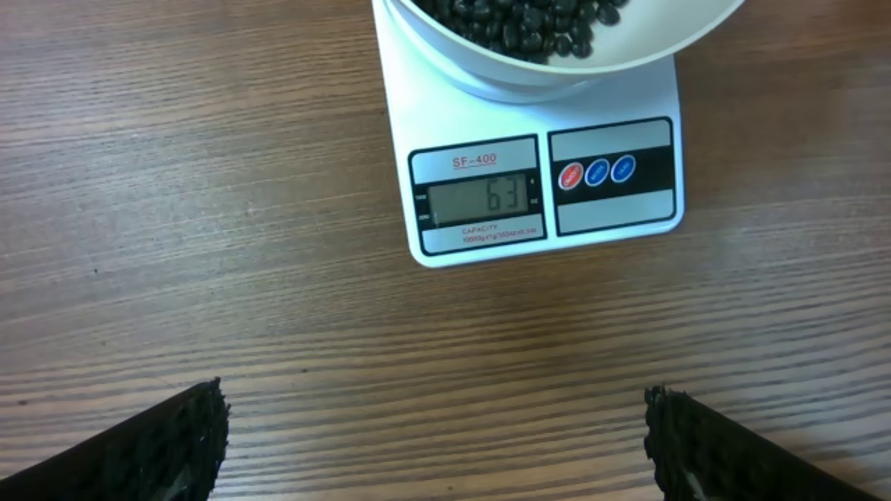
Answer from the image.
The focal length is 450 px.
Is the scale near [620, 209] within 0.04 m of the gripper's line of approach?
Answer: No
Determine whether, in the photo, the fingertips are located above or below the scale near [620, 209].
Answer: Below
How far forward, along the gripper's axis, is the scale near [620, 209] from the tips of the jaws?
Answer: Approximately 15.9 cm
